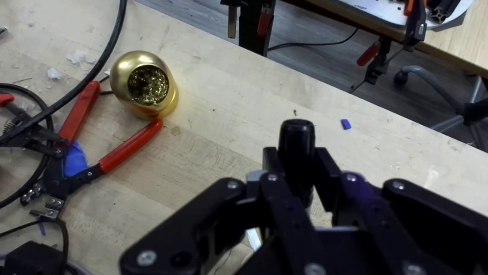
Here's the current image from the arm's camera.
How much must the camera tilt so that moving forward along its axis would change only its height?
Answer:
15 deg
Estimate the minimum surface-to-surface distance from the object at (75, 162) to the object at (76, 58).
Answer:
10.7 centimetres
